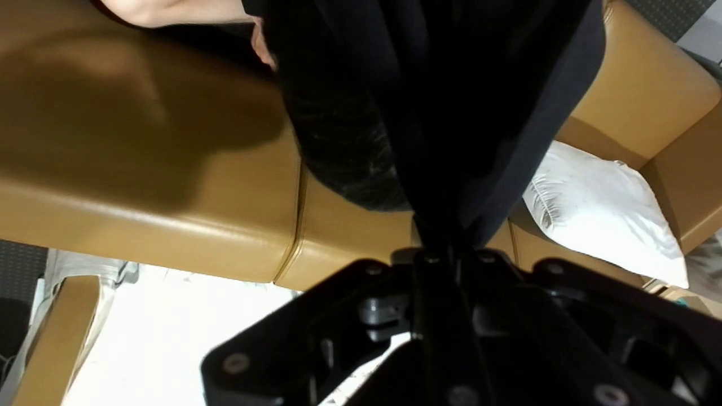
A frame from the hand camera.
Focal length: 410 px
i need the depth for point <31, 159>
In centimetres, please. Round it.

55 centimetres

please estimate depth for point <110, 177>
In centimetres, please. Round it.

59 centimetres

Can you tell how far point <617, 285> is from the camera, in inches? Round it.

4 inches

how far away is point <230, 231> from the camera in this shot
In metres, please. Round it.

0.68 metres

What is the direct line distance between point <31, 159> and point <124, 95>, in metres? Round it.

0.17 metres

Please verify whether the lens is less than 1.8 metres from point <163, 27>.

yes

